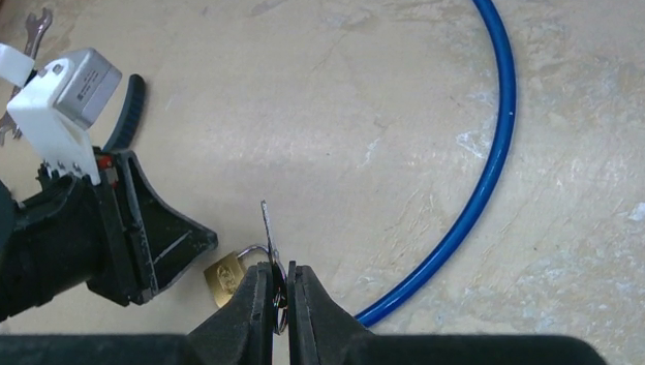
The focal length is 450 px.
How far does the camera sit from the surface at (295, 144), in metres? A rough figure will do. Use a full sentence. The surface at (295, 144) sits 0.39 m from the camera.
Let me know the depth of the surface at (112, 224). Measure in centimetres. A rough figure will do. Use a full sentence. The distance between the lens and the surface at (112, 224) is 25 cm.
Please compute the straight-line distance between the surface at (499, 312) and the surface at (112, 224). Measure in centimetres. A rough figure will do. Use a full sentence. The surface at (499, 312) and the surface at (112, 224) sit about 26 cm from each other.
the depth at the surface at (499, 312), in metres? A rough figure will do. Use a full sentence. The camera is separated from the surface at (499, 312) by 0.31 m.
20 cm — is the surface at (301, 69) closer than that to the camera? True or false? false
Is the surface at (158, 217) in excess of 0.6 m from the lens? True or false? false
